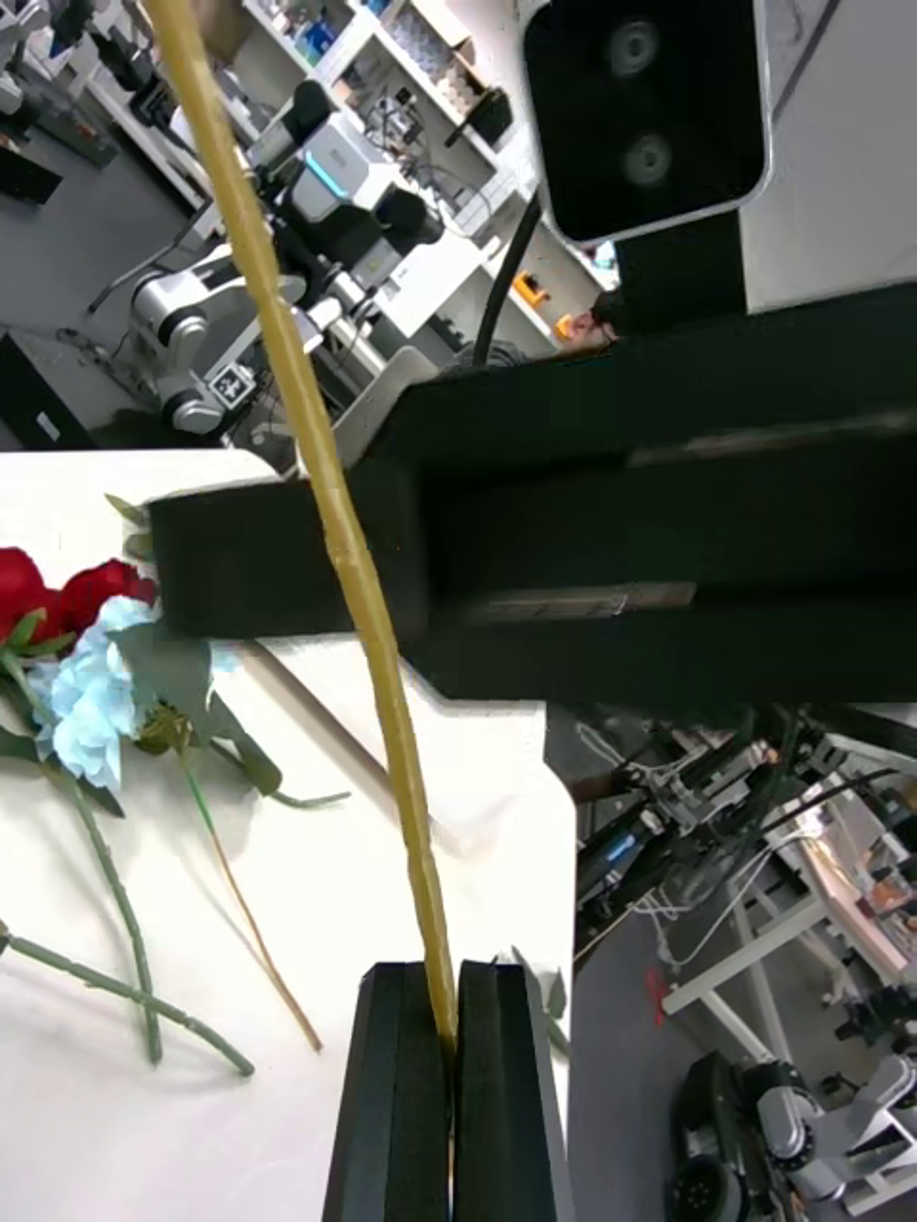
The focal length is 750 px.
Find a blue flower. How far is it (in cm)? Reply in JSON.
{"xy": [90, 701], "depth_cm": 44.1}
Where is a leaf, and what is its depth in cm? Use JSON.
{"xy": [558, 995], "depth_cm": 70.1}
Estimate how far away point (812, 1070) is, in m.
3.057
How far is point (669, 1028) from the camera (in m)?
2.542
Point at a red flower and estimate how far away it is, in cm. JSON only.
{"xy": [85, 596], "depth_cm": 50.1}
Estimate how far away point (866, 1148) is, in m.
1.937
